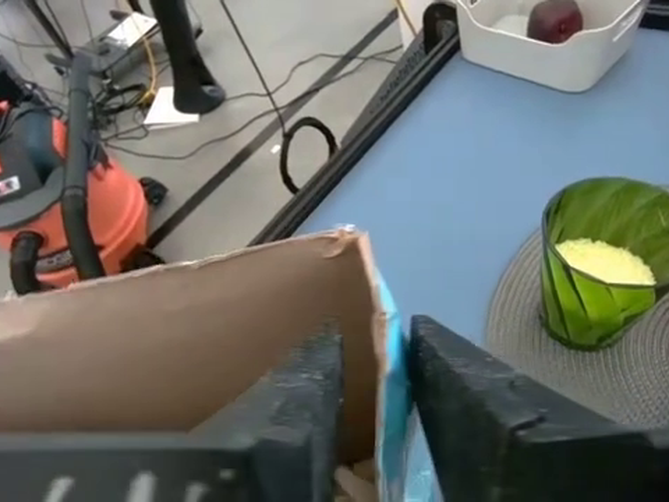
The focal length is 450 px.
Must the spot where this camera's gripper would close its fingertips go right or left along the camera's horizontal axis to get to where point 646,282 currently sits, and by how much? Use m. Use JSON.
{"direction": "right", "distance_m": 0.198}

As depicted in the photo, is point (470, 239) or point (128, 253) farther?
point (128, 253)

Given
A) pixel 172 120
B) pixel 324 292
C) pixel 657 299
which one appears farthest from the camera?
pixel 172 120

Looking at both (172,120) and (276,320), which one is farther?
(172,120)

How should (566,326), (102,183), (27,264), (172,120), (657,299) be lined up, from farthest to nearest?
(172,120) → (102,183) → (27,264) → (566,326) → (657,299)

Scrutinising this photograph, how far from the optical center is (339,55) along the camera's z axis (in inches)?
86.99

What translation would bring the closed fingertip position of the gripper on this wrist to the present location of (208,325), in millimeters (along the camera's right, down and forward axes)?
(-57, 6, 50)

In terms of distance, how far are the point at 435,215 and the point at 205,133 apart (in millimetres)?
1860

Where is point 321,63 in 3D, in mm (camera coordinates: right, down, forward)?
(-64, -915, 2208)

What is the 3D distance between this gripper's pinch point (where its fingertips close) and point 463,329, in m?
0.293

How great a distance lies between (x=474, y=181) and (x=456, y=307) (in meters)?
0.152

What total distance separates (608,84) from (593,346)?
34.4 cm

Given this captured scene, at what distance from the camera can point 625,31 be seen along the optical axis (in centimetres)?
48.5

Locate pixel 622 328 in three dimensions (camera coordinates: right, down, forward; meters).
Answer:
(0.197, 0.053, 0.301)

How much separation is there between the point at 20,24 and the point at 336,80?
2222mm

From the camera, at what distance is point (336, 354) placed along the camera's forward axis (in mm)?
82

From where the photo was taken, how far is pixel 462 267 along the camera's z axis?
418mm

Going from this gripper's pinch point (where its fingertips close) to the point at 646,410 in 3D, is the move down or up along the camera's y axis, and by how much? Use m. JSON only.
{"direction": "down", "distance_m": 0.092}

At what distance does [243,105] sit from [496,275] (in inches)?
78.27

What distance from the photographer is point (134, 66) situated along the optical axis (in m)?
2.604

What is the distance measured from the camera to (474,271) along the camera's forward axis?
1.354 ft

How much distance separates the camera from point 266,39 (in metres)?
2.468

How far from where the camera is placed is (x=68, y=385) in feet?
0.599

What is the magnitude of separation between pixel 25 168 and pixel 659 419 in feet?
4.751

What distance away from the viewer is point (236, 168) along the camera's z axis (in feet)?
6.247

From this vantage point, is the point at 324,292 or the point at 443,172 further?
the point at 443,172

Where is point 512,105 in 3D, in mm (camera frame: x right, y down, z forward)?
(211, -173, 529)
